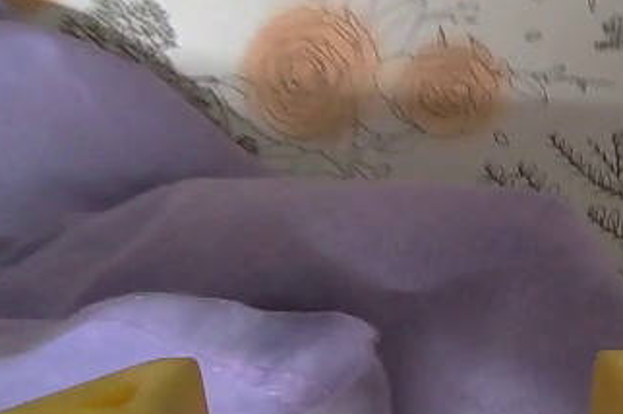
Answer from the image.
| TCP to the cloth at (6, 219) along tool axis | 12.0 cm |
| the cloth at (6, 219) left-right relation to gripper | left |
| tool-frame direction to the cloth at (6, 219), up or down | down |
